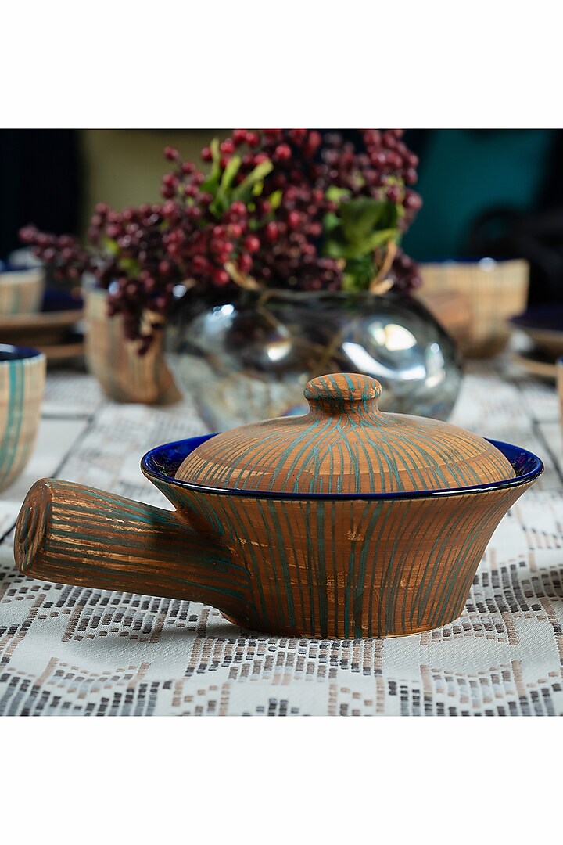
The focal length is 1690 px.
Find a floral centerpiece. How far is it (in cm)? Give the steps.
Location: (256, 238)
Endpoints: (57, 271), (418, 200)
Apparent span = √((418 - 57)² + (271 - 200)²) = 368 px
True span ≈ 25.8 cm
Depth = focal length × true span / apparent span = 1690 × 25.8 / 368 = 118.5 cm
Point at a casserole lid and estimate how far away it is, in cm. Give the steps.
Location: (346, 449)
Endpoints: (181, 464), (497, 449)
Apparent span = √((497 - 181)² + (464 - 449)²) = 316 px
True span ≈ 14.8 cm
Depth = focal length × true span / apparent span = 1690 × 14.8 / 316 = 79.2 cm
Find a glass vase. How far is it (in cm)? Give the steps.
Location: (307, 346)
Endpoints: (168, 351), (457, 351)
Apparent span = 457 - 168 = 289 px
True span ≈ 19.5 cm
Depth = focal length × true span / apparent span = 1690 × 19.5 / 289 = 114.0 cm
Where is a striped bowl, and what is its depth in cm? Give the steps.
Location: (340, 550)
Endpoints: (195, 560), (482, 550)
Apparent span = √((482 - 195)² + (560 - 550)²) = 287 px
True span ≈ 13.4 cm
Depth = focal length × true span / apparent span = 1690 × 13.4 / 287 = 78.9 cm
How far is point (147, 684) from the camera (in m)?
0.77
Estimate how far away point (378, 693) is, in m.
0.76
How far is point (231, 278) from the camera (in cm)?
118.0
